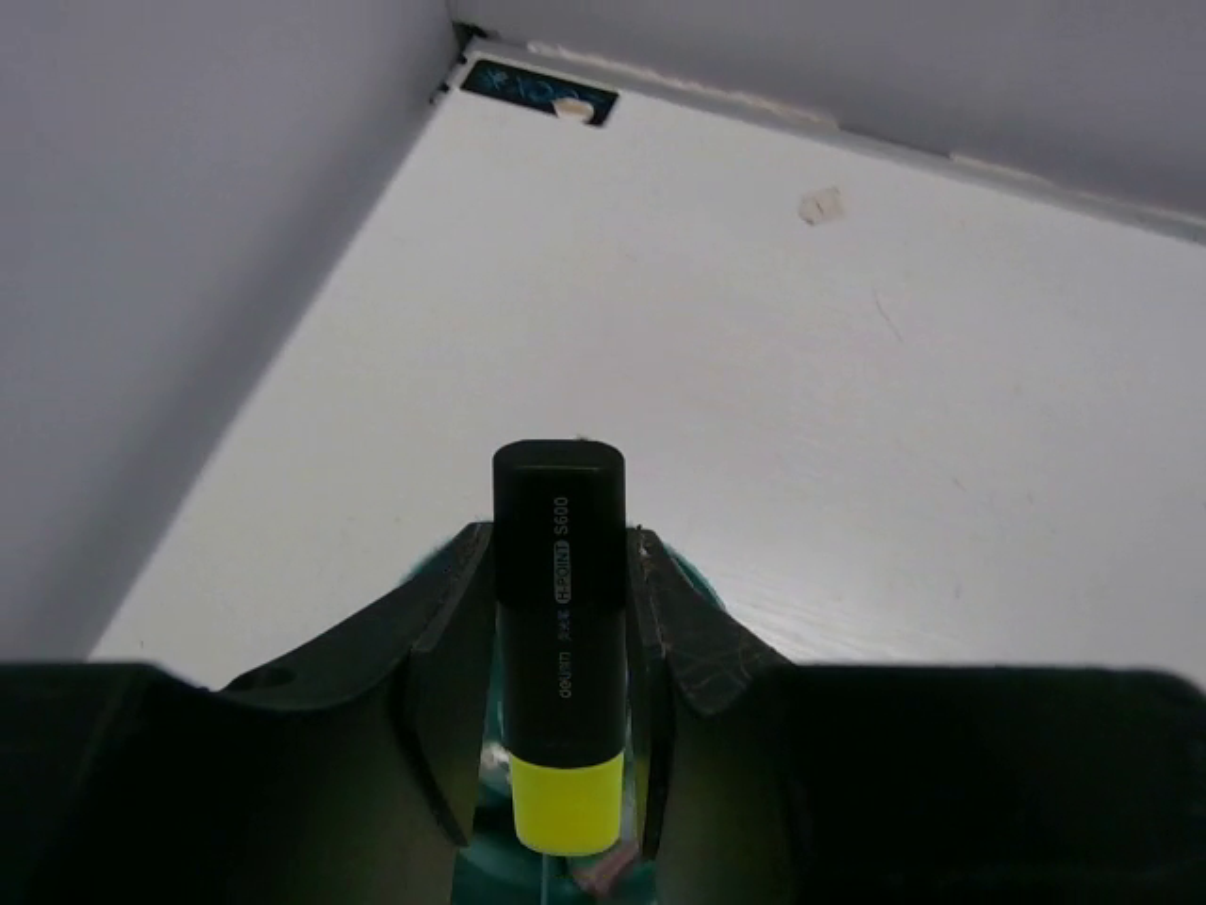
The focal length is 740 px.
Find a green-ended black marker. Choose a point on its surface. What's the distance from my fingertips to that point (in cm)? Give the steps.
Where the fingertips would meet: at (561, 543), depth ≈ 14.9 cm
Green-ended black marker: at (558, 489), depth ≈ 13.6 cm
Forward = object depth − fingertip depth = 13.6 − 14.9 = -1.3 cm
Right of the fingertips ≈ 0.0 cm
Down from the fingertips ≈ -1.1 cm
Total distance = √(forward² + right² + down²) = √((-1.3)² + 0.0² + (-1.1)²) = 1.7 cm
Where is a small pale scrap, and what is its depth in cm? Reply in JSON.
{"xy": [822, 206], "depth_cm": 46.0}
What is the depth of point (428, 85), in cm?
55.0
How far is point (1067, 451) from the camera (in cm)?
39.0
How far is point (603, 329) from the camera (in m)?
0.435
